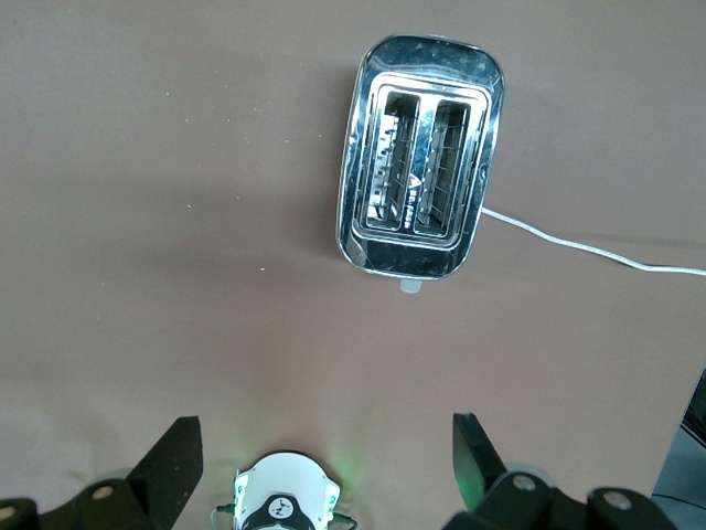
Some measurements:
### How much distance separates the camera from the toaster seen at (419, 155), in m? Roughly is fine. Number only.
0.44

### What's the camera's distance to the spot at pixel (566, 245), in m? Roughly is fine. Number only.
0.65

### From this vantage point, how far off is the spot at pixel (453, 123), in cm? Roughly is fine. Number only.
45

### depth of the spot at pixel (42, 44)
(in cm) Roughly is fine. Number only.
56

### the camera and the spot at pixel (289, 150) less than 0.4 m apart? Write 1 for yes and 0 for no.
0

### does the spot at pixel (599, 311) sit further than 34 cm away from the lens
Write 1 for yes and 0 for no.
1

